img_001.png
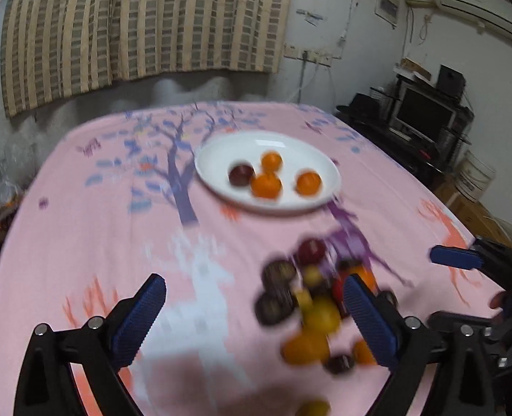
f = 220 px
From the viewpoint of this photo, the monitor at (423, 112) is one hundred nine centimetres away.
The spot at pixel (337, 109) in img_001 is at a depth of one hundred thirty-five centimetres.
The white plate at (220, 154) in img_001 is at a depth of forty-two centimetres.
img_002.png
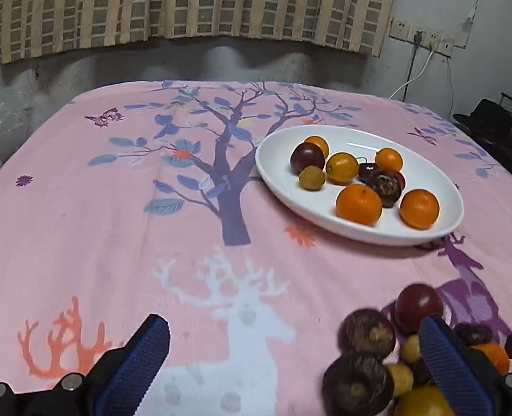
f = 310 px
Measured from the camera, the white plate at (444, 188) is thirty-five centimetres away.
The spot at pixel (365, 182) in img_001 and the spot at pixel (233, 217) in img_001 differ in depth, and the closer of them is the spot at pixel (233, 217) in img_001.
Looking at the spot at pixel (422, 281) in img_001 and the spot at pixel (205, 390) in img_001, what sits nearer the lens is the spot at pixel (205, 390) in img_001.
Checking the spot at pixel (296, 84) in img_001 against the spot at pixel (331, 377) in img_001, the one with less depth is the spot at pixel (331, 377) in img_001.
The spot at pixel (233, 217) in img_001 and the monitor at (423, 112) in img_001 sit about one hundred fifty-six centimetres from each other.
